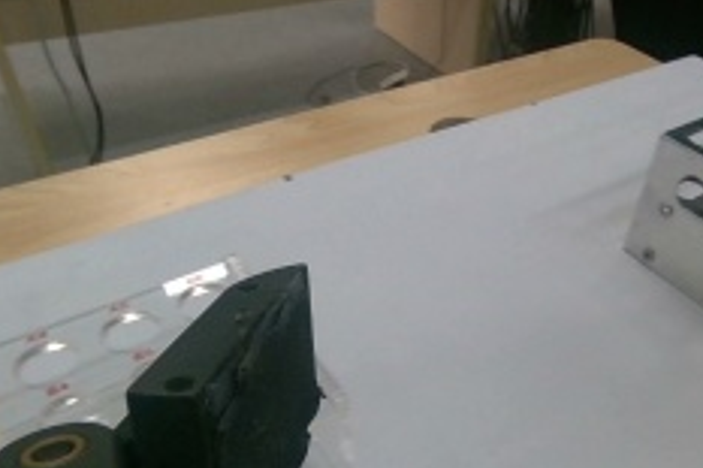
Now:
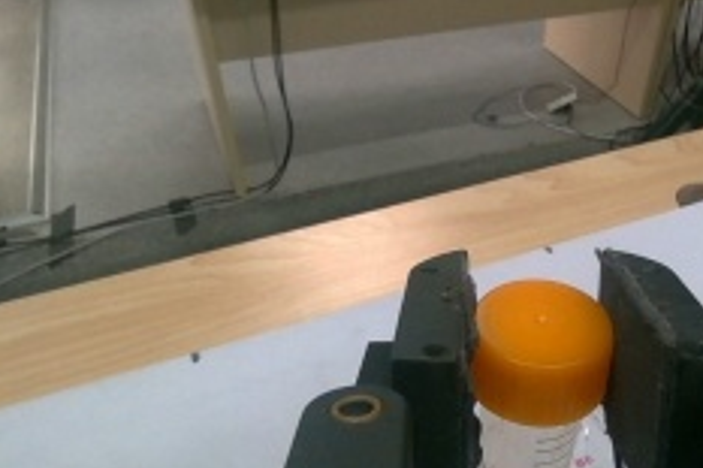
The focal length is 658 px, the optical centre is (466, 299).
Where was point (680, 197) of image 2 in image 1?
[431, 129]
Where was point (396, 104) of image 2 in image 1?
[223, 89]
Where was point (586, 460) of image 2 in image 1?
hidden
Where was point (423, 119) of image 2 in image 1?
[253, 103]
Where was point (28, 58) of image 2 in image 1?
out of view
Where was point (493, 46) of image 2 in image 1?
[324, 28]
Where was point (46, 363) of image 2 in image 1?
out of view
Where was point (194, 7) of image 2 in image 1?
out of view
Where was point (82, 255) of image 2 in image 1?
out of view
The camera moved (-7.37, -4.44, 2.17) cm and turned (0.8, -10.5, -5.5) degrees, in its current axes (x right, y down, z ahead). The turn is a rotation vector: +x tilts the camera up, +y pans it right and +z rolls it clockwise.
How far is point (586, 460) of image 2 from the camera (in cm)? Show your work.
In image 1: hidden, so can't triangulate
Depth by eye: about 28.0 cm
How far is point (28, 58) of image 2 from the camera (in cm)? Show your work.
In image 1: out of view, so can't triangulate
Depth by eye: about 210.1 cm
